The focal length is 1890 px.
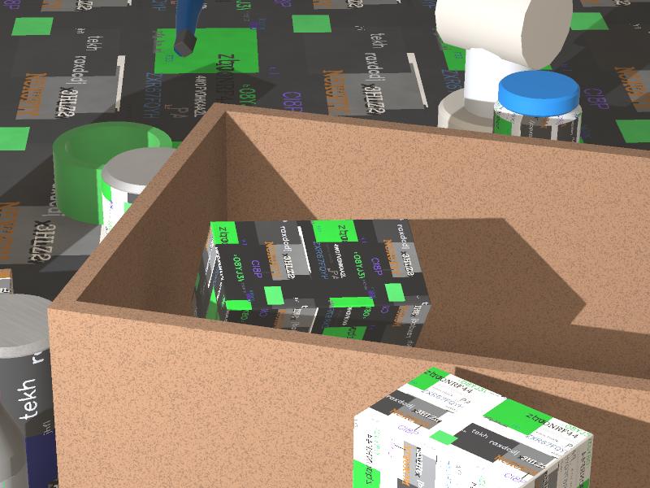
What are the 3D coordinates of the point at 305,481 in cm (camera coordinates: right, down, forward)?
(-1.1, 13.0, 103.3)

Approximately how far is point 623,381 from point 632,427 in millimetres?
24

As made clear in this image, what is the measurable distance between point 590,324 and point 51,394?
1.221 ft

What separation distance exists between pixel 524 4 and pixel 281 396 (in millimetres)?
626

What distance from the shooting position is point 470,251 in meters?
1.272

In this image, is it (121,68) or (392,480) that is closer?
(392,480)

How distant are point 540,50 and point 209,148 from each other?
0.430m

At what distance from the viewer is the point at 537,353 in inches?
50.92

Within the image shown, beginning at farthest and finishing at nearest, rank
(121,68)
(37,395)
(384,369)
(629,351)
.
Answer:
(121,68), (629,351), (37,395), (384,369)

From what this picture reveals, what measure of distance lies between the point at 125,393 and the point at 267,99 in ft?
2.392

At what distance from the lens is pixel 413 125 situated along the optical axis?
1253 mm

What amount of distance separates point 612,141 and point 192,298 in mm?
589

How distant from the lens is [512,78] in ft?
4.888

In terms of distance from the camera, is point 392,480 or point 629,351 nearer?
point 392,480

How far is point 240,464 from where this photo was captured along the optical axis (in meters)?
1.039

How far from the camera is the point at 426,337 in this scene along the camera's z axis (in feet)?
4.299

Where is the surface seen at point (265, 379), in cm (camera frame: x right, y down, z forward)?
(-3.2, 7.2, 101.0)

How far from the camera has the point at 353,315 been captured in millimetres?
1120

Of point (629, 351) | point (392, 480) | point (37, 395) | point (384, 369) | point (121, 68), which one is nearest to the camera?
point (392, 480)

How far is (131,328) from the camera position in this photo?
3.338ft

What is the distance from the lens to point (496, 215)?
125.5 cm

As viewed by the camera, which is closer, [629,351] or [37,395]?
[37,395]

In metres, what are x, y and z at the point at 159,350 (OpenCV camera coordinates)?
(-0.089, 0.057, 1.019)
